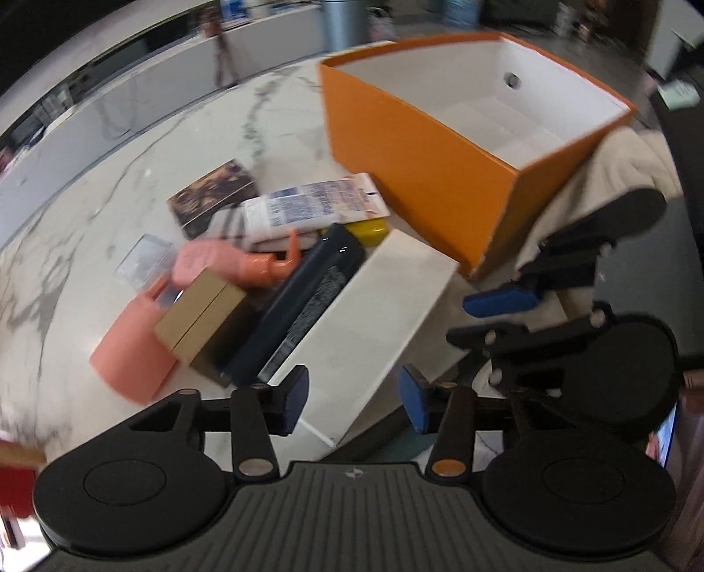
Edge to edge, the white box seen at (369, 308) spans 0.057 m.
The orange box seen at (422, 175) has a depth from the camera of 0.225 m.
